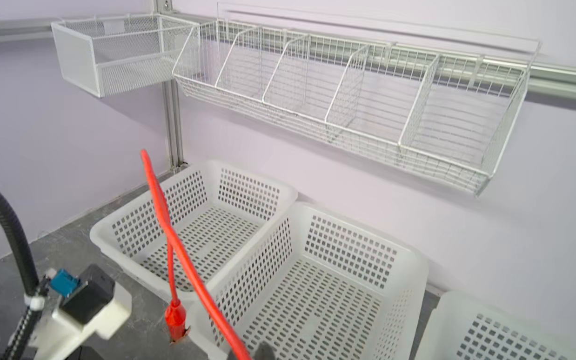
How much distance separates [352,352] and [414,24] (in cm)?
48.8

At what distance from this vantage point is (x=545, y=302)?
0.587 m

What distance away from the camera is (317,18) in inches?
23.12

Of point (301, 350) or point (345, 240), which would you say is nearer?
point (301, 350)

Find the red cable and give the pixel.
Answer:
(183, 255)

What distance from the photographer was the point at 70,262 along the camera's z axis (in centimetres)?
57.5

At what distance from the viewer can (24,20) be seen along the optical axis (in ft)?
1.712

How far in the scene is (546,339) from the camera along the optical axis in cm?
46.3

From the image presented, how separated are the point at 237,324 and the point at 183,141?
0.598 metres

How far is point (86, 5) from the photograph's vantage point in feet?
2.030

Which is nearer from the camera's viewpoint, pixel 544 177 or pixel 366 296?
pixel 544 177

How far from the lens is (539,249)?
22.17 inches

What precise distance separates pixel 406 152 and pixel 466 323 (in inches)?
10.44

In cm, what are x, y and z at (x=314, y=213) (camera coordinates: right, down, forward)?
(4.8, 6.3, 63.8)

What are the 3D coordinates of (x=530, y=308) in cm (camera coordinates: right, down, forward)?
(41.1, 21.0, 60.2)

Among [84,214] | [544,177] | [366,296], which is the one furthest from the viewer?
[84,214]

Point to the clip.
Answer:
(176, 318)

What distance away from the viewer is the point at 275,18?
629mm

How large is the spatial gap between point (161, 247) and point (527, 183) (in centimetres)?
65.2
